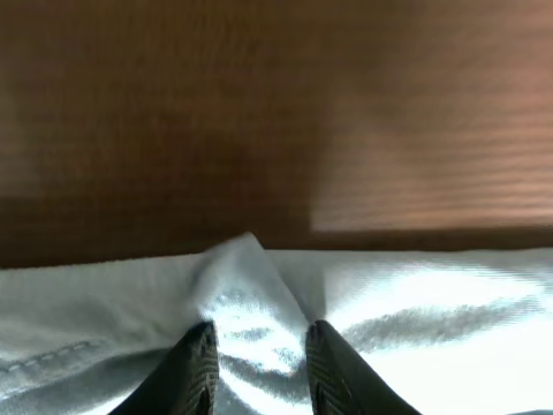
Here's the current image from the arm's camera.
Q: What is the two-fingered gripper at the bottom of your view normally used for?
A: It is used for grasping and holding objects.
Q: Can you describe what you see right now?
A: Two dark gripper fingers are at a piece of pale grey fabric that is bunched up between them, lying on a brown wood-grain surface.
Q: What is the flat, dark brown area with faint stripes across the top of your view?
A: A wood-grain surface
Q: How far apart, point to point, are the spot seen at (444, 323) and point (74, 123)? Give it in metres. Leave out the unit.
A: 0.106
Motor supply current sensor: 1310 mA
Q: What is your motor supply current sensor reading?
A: My motor supply current sensor reads 1310 mA.
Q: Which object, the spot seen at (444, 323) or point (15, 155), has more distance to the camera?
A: spot seen at (444, 323)
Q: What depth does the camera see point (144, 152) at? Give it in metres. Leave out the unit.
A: 0.076
